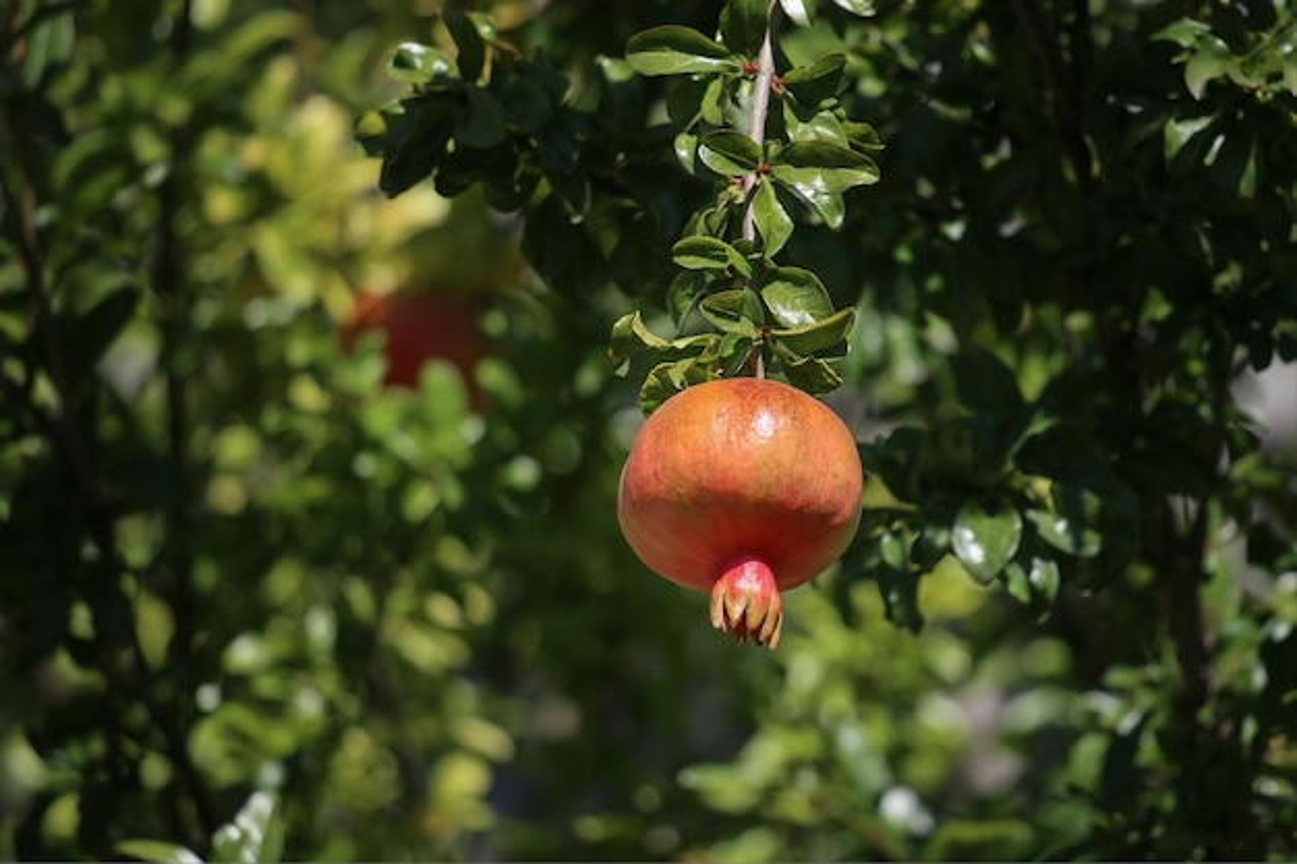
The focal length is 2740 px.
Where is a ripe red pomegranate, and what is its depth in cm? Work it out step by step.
Position in the image: (740, 496)
Edge pixels: (732, 635), (748, 378)
Apparent size = sqrt((748 - 732)^2 + (635 - 378)^2) = 257 px
Real size ≈ 8.5 cm
Depth = focal length * real size / apparent size = 2740 * 8.5 / 257 = 90.6 cm
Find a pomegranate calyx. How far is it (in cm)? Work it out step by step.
Position in the image: (748, 603)
Edge pixels: (736, 564), (771, 649)
Apparent size = sqrt((771 - 736)^2 + (649 - 564)^2) = 92 px
Real size ≈ 3.0 cm
Depth = focal length * real size / apparent size = 2740 * 3.0 / 92 = 89.3 cm
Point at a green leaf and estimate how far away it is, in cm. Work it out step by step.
Position in the image: (678, 52)
Edge pixels: (626, 48), (738, 63)
Apparent size = sqrt((738 - 626)^2 + (63 - 48)^2) = 113 px
Real size ≈ 4.1 cm
Depth = focal length * real size / apparent size = 2740 * 4.1 / 113 = 99.4 cm
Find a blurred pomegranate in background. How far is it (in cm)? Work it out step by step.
Position in the image: (419, 334)
Edge pixels: (353, 313), (485, 353)
Apparent size = sqrt((485 - 353)^2 + (353 - 313)^2) = 138 px
Real size ≈ 9.0 cm
Depth = focal length * real size / apparent size = 2740 * 9.0 / 138 = 178.7 cm
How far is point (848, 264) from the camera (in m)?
1.17
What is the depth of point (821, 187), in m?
0.97
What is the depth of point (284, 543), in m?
1.58
